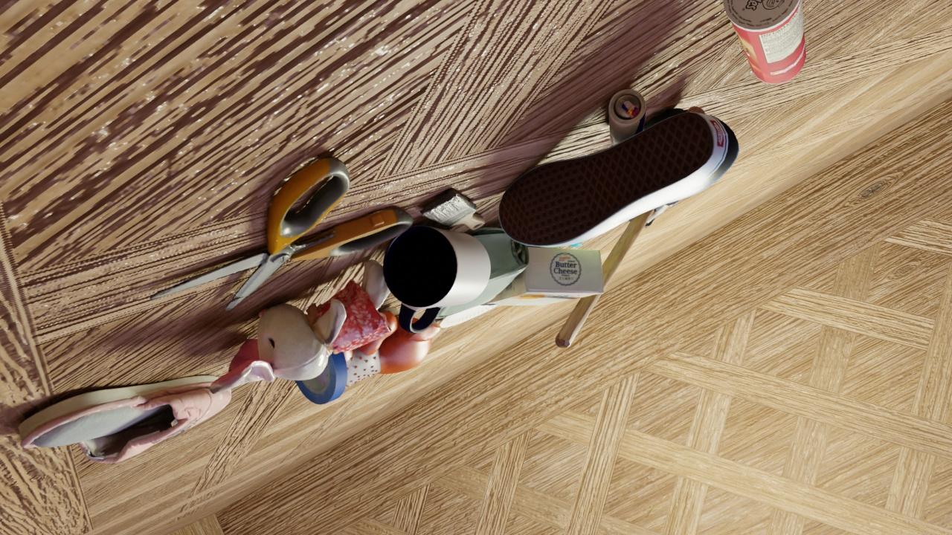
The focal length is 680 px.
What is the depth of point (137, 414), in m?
0.688
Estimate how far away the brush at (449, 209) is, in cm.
67.9
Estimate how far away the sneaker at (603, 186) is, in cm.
65.9
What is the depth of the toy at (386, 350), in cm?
91.1
